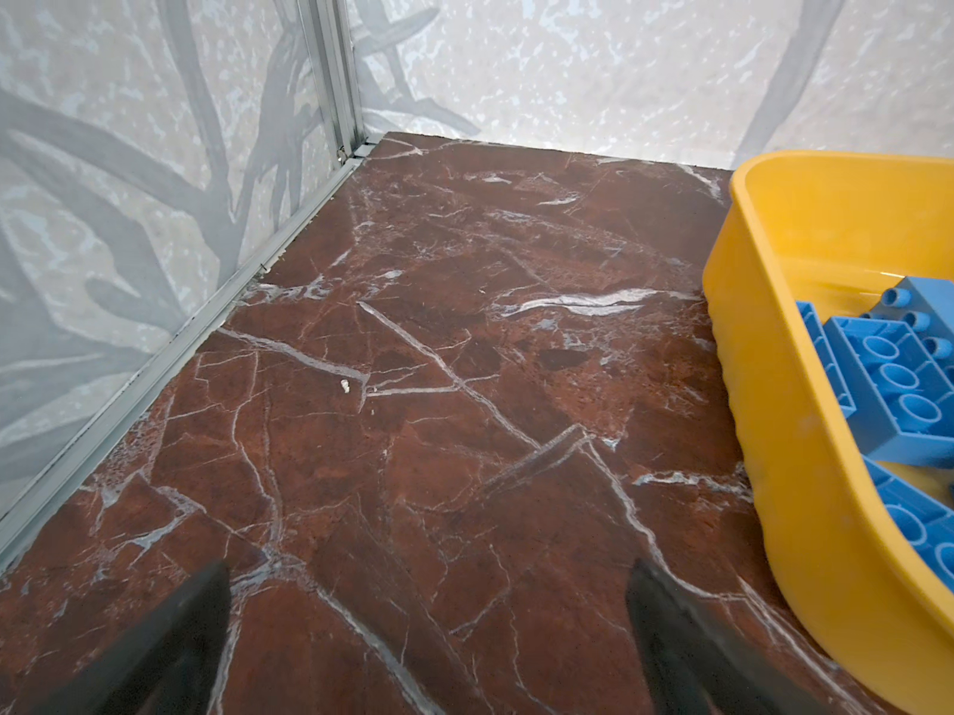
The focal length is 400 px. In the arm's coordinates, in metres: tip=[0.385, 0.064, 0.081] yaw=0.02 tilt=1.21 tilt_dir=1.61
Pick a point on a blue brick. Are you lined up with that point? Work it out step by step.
Blue brick: pixel (901, 388)
Going straight down, the gripper lands at: (435, 646)
Error right in the picture: about 0.204 m
Error up in the picture: about 0.078 m
Picture right, in the arm's axes = (cos(yaw), sin(yaw)) = (cos(0.02), sin(0.02)) = (1.000, 0.020)
Picture up, in the arm's axes = (-sin(yaw), cos(yaw)) = (-0.020, 1.000)
Move = error right * picture right + error up * picture up = 0.204 * (1.000, 0.020) + 0.078 * (-0.020, 1.000) = (0.202, 0.082) m
Goal = tip + move = (0.385, 0.064) + (0.202, 0.082) = (0.587, 0.146) m
Distance to move = sqrt(0.202^2 + 0.082^2) = 0.218 m
Lined up (within 0.02 m)? 0.218 >= 0.02, so no
